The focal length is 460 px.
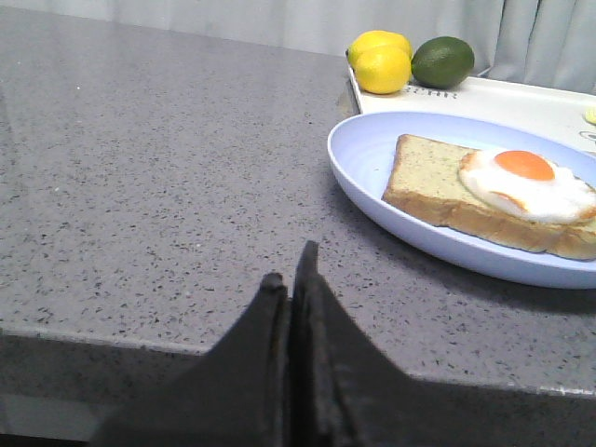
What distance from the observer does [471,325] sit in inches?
8.54

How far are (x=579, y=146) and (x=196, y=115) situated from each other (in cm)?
39.1

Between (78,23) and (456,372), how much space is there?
0.718 meters

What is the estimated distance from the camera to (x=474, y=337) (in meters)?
0.210

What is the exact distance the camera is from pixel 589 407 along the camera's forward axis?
19.1 cm

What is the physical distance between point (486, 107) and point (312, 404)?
0.565m

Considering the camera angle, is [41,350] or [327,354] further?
[41,350]

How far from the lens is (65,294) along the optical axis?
20.0 cm

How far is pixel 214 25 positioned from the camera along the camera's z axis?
723 millimetres

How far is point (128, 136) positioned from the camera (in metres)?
0.354

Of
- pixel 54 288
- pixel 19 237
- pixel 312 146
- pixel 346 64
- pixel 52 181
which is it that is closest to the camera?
pixel 54 288

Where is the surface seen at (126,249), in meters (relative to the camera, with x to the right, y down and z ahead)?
(-0.087, 0.023, 0.233)

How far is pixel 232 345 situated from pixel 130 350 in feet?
0.392

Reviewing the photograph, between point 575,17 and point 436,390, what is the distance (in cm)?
72.5

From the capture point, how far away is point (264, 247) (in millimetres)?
249

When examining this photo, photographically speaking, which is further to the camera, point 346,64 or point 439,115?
point 346,64

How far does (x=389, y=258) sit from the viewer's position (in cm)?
25.7

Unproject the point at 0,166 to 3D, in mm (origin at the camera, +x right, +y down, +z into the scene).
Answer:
(-187, -23, 289)

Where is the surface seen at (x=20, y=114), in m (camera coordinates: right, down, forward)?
(-0.220, -0.070, 0.365)

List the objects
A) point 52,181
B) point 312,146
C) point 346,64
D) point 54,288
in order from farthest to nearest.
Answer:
1. point 346,64
2. point 312,146
3. point 52,181
4. point 54,288

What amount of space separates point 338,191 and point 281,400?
0.811ft

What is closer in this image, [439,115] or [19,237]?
[19,237]

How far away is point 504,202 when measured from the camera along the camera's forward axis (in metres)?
0.267
